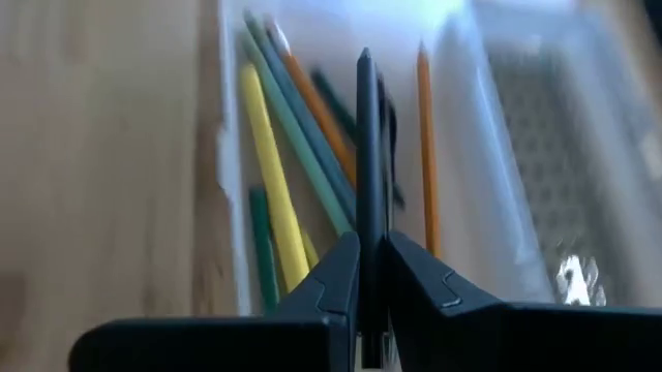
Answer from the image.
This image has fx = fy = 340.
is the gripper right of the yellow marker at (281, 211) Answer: yes
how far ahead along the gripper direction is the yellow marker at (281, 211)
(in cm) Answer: Only counting the approach direction, the yellow marker at (281, 211) is forward of the fingertip plane by 4.6 cm.
